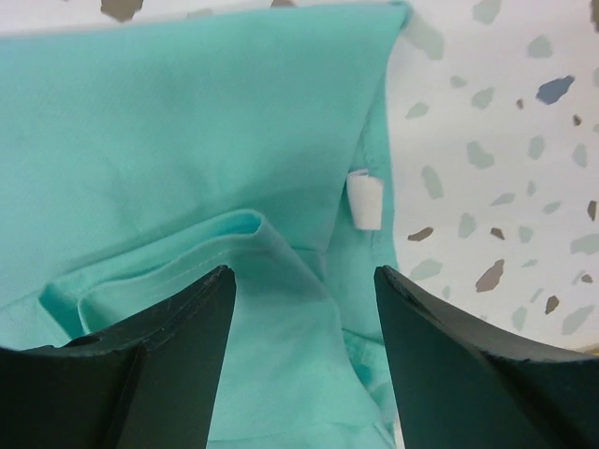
the cloth @ x=171, y=150 left-right relation to gripper - Left
axial distance tip to the cloth @ x=171, y=150 - 5.2 centimetres
